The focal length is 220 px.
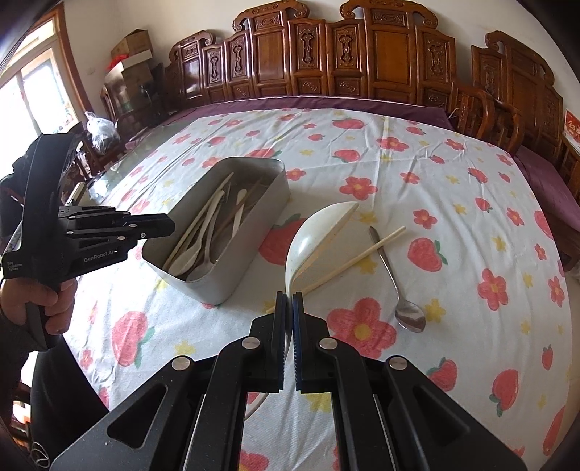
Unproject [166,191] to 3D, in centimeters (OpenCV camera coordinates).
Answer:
(-25.7, -11.1, 41.0)

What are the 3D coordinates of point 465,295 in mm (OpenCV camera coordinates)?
(199, 57, 189)

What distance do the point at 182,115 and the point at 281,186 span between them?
5.058ft

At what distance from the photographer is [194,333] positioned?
0.216 metres

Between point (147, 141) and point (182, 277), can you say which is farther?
point (147, 141)

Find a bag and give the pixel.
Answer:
[102, 130]

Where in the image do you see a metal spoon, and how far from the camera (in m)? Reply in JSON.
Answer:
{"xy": [410, 315], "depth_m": 0.191}

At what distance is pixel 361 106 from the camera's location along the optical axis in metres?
0.844

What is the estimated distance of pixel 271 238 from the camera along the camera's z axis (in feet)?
0.931

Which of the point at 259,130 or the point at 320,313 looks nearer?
the point at 320,313

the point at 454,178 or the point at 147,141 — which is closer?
the point at 454,178

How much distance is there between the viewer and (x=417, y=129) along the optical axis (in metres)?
0.436

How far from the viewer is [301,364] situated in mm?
71

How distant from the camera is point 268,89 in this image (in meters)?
1.146

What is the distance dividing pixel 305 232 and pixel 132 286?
0.289 metres

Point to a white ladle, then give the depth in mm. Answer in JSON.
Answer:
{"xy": [319, 239], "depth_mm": 120}

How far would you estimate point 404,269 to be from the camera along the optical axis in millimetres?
226

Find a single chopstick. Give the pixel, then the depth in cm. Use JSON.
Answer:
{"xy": [364, 254], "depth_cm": 24.5}

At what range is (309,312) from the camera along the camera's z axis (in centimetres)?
21.6

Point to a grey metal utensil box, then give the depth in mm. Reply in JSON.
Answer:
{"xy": [249, 231], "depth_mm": 245}

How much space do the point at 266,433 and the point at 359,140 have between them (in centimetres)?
50.1

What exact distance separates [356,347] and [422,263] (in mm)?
125
